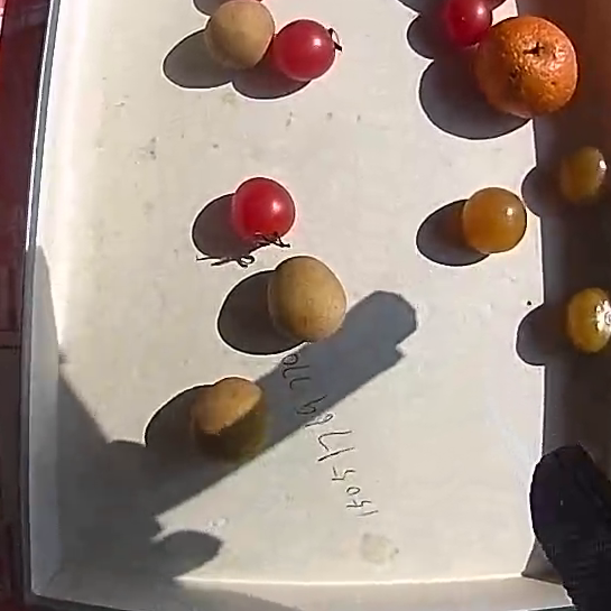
The kiwi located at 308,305: which way does the white tray located at 446,386 have to move to get there, right or left? -> left
Given a maximum jaw aperture of 1 centimeter, is the brownish-green fruit located at 228,416 too wide to be grasped between the jaws? Write 1 for yes and 0 for no. -> 1
Is the kiwi too wide to fit between gripper fingers opened all the way to 4 centimeters? Write 1 for yes and 0 for no. -> 0
Which way must the brownish-green fruit located at 228,416 move to reach the white tray located at 446,386, left or right? -> right
Up or down in the image: which way must the kiwi move to reach the brownish-green fruit located at 228,416? -> down
